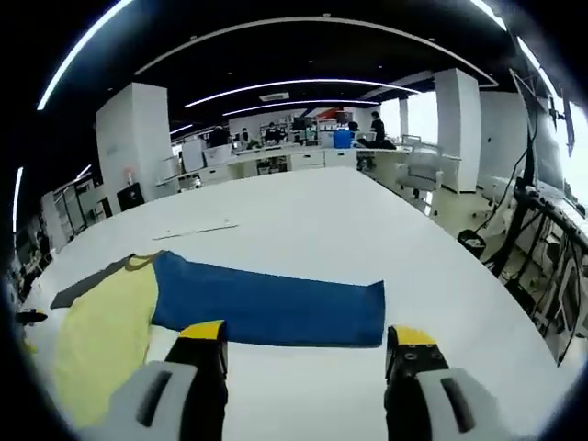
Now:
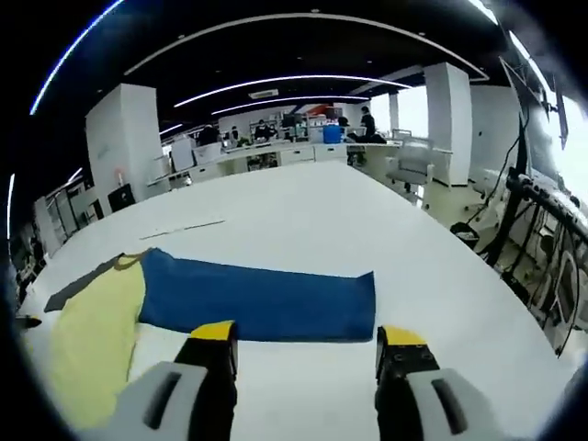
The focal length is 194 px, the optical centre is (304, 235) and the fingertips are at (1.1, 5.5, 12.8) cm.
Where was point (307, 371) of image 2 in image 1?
[316, 375]
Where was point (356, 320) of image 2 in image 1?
[365, 327]
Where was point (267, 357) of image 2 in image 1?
[276, 361]
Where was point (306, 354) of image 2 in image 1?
[315, 358]
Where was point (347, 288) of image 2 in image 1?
[357, 295]
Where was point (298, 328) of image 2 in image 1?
[308, 333]
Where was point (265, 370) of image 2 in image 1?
[272, 375]
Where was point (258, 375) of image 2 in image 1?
[265, 379]
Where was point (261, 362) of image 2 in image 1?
[269, 366]
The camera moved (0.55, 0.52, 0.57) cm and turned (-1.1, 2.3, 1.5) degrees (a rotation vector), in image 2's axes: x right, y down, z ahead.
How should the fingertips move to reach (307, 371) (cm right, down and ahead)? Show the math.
Match in image 1: (316, 375)
Lens distortion: too large to triangulate
Depth ≈ 13.7 cm
Right of the camera ≈ 0.3 cm
Down from the camera ≈ 11.7 cm
Offset = (right, down, depth) − fingertips = (0.3, 11.7, 13.7) − (1.1, 5.5, 12.8) = (-0.8, 6.2, 0.9) cm
If I closed now, would that point be between the fingertips? no
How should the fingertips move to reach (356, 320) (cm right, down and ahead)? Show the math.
Match in image 1: (365, 327)
Lens distortion: too large to triangulate
Depth ≈ 17.5 cm
Right of the camera ≈ 5.1 cm
Down from the camera ≈ 8.4 cm
Offset = (right, down, depth) − fingertips = (5.1, 8.4, 17.5) − (1.1, 5.5, 12.8) = (4.0, 2.9, 4.7) cm
If I closed now, would that point be between the fingertips? no
